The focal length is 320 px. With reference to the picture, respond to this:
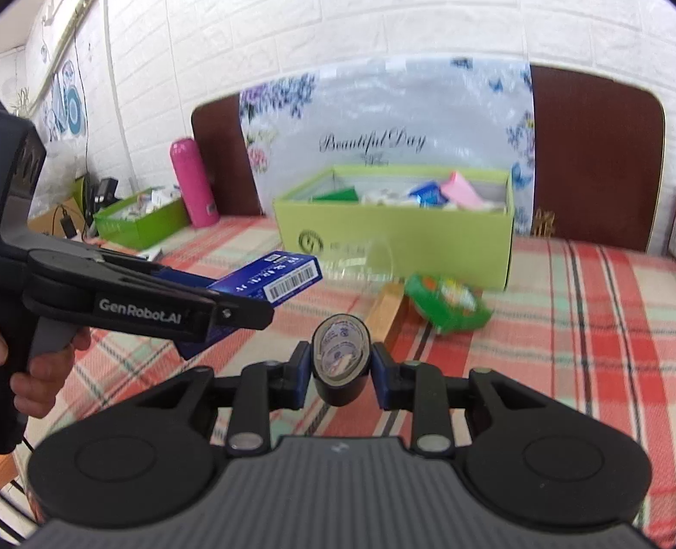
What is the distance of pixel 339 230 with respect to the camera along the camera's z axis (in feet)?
1.18

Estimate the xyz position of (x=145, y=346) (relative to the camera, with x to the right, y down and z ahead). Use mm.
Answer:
(-223, 85, 317)

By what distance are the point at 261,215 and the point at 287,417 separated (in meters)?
0.48

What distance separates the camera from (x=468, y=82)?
34.0 centimetres

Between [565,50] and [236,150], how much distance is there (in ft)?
1.94

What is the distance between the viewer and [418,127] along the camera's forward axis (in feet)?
1.33

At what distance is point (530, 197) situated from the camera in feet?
1.24

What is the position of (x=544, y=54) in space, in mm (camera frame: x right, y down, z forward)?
(276, -293, 283)

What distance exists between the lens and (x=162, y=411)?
2.38 inches

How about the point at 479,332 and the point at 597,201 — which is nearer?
the point at 479,332

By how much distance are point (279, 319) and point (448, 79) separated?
37.1 cm

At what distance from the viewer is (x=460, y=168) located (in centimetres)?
40.3

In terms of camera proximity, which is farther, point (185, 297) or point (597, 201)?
point (597, 201)

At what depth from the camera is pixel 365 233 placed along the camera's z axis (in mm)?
345

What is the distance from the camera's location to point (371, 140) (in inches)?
17.56

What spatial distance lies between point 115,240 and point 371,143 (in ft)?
2.07

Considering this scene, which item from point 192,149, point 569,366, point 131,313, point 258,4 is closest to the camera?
point 131,313

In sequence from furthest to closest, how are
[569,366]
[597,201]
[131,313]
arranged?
[597,201], [569,366], [131,313]

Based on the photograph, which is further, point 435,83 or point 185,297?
point 435,83

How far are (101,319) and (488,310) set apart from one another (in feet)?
0.93

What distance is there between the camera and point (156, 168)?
29.57 inches

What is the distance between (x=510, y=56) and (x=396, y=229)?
0.991 feet

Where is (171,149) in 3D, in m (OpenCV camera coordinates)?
(-0.341, -0.253, 0.553)
